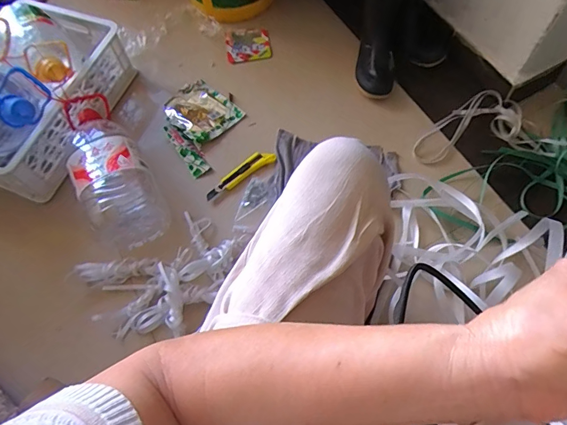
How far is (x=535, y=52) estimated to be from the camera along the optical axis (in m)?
0.87

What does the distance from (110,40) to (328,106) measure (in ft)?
1.85

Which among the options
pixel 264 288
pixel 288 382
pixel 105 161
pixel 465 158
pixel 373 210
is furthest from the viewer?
pixel 465 158

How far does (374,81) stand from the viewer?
101.8 centimetres

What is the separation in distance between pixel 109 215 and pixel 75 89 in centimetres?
33.5

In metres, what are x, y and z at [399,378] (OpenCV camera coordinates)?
(0.061, 0.087, 0.216)

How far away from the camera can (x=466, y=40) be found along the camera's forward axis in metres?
1.00

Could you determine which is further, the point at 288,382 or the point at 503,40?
the point at 503,40

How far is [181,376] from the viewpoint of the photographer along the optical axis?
0.831 feet

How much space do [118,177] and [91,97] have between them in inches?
10.94

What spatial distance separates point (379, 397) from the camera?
0.22m

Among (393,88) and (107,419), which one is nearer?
(107,419)

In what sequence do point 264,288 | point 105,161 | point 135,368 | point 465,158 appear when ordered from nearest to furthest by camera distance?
point 135,368, point 264,288, point 105,161, point 465,158

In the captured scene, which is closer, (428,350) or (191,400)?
(428,350)

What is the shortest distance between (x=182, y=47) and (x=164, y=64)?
2.72 inches

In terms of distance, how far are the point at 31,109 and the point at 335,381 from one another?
90.8 centimetres

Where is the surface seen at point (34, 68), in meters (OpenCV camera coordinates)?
(-0.539, -0.312, 0.889)

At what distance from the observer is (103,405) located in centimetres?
22.2

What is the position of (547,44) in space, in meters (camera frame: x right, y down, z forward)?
(0.556, -0.355, 0.867)

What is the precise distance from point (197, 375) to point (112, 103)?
3.306ft

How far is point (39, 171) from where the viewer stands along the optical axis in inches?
37.20

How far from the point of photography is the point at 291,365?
23.8 centimetres

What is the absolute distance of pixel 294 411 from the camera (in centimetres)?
23.6
